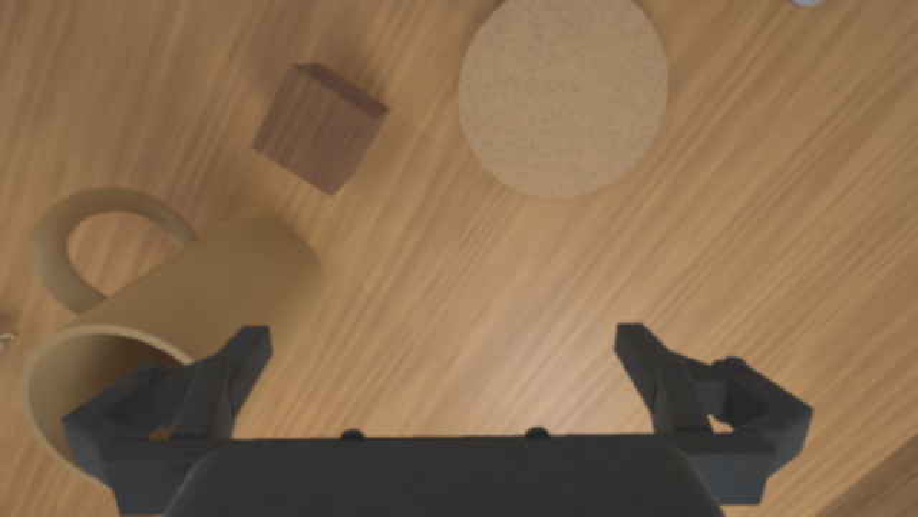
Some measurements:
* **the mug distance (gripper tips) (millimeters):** 92
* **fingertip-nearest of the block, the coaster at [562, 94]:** block
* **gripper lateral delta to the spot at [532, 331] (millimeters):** right 45
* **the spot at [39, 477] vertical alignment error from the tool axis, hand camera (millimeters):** down 166
